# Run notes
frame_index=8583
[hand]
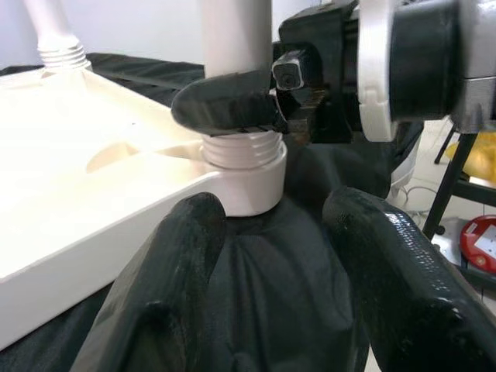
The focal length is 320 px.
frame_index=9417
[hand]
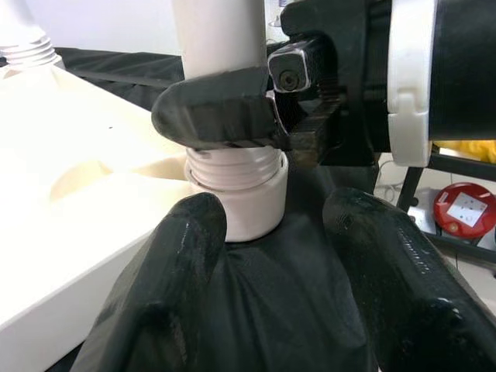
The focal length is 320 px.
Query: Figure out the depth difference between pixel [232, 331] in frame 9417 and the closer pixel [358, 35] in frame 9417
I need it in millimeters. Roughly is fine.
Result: Approx. 45 mm.
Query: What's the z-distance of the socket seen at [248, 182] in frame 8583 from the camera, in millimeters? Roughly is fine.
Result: Approx. 168 mm.
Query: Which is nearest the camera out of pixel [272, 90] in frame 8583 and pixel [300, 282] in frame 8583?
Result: Pixel [272, 90] in frame 8583.
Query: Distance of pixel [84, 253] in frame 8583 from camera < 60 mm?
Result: No.
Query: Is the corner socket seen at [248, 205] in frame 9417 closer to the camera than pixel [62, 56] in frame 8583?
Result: Yes.
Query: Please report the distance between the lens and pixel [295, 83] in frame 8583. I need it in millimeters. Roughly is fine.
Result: Approx. 107 mm.
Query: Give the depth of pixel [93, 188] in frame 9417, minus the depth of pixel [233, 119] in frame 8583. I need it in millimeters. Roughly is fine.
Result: 60 mm.
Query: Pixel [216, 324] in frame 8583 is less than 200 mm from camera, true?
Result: Yes.
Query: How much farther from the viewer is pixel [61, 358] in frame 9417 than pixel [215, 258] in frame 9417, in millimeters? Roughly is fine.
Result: Approx. 27 mm.
